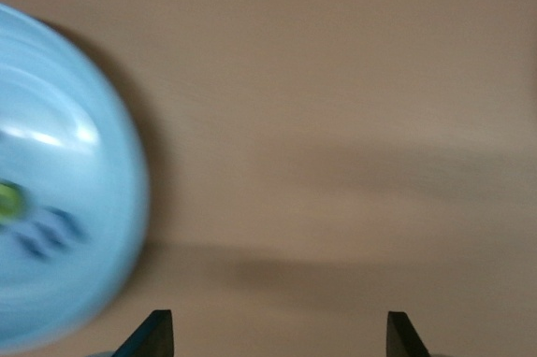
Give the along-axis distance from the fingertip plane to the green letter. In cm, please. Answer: 5.1 cm
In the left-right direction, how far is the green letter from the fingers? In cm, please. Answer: left 16.2 cm
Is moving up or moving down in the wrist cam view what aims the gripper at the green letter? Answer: up
